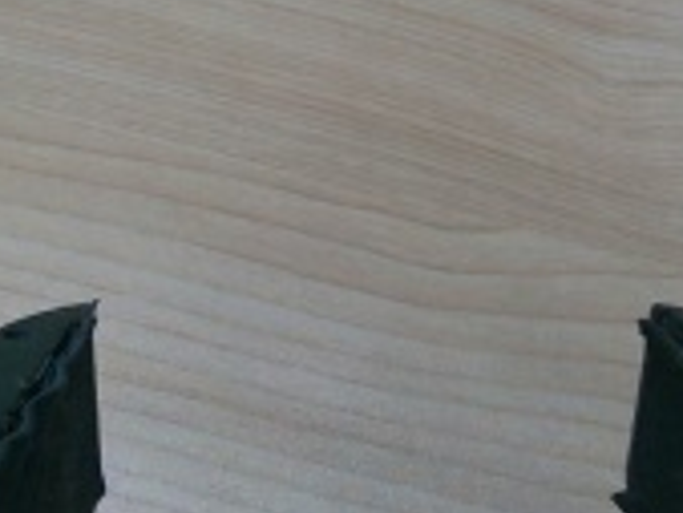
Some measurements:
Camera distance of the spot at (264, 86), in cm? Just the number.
19.4
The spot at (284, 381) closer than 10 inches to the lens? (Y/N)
Y
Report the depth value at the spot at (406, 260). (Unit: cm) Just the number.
16.9
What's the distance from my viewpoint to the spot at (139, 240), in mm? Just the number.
169
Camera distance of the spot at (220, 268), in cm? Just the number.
16.6
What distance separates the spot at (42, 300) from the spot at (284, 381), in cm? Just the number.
4.8
